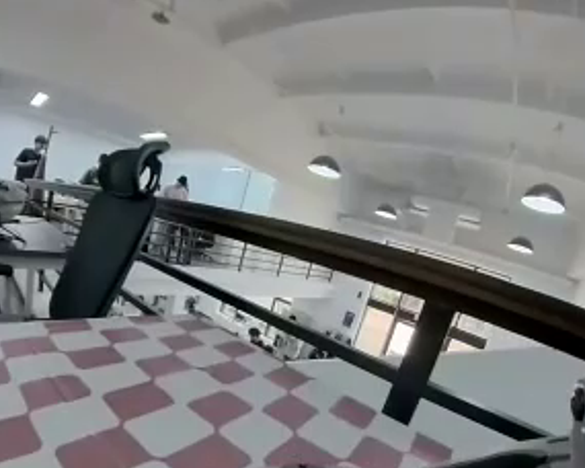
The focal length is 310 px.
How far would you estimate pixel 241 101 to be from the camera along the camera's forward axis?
5177 millimetres

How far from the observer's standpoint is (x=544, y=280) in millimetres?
5060

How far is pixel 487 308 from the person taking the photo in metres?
0.460

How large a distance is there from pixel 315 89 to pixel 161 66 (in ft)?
7.601

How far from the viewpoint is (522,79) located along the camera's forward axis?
3222mm

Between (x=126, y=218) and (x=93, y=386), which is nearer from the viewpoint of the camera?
(x=93, y=386)

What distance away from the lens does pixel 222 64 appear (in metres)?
4.708

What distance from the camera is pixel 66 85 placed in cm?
338.7

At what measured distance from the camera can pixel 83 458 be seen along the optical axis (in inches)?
8.24

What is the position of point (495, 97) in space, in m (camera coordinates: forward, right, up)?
(3.583, 2.527, 1.876)

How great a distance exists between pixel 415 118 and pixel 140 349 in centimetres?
524.4

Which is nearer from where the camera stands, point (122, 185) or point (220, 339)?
point (220, 339)

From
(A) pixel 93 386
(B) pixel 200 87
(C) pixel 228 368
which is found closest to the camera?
(A) pixel 93 386

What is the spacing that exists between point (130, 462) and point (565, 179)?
6074mm

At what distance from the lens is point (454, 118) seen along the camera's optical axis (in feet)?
14.294

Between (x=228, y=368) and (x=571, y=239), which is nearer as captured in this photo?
(x=228, y=368)

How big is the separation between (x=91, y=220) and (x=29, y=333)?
1.986 ft

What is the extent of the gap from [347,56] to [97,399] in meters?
4.923

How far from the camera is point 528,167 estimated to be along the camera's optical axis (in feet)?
14.102

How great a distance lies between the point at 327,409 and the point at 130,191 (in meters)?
0.722

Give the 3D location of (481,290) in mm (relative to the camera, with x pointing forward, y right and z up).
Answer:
(468, 319, -82)

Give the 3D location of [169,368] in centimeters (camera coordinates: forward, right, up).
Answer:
(43.9, -19.9, -20.5)

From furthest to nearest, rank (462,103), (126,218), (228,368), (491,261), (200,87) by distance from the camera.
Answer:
(491,261), (200,87), (462,103), (126,218), (228,368)
